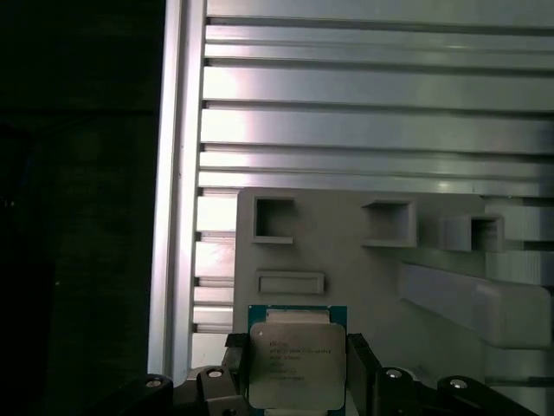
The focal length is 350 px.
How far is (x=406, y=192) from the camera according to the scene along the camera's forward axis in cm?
30.3

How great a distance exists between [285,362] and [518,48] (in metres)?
0.352

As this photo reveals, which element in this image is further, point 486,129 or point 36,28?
point 36,28

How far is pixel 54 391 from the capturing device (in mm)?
1092

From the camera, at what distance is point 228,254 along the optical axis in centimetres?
30.4

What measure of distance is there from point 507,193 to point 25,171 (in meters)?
1.294

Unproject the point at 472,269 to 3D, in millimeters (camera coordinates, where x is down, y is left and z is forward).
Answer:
(51, -173, 299)

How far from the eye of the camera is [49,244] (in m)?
1.129

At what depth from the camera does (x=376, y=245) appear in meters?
0.260

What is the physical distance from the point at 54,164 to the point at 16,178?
4.56 inches

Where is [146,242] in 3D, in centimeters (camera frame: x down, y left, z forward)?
(10.2, 42.5, 113.4)

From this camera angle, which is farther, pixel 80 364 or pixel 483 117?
pixel 80 364

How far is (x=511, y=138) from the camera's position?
0.311m

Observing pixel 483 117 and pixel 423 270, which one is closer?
pixel 423 270

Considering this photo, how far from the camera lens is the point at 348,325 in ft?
0.962

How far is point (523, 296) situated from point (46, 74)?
1452 millimetres

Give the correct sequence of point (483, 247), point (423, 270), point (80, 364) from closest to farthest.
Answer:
point (423, 270), point (483, 247), point (80, 364)

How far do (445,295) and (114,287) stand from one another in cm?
112.1

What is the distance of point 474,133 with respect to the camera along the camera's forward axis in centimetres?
31.1

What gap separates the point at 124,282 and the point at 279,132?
1001mm

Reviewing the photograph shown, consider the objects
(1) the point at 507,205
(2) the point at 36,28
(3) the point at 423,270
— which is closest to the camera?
(3) the point at 423,270

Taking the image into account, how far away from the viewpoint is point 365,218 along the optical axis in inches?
11.77

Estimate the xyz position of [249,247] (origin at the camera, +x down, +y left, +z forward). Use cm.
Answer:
(3.1, 2.2, 29.7)
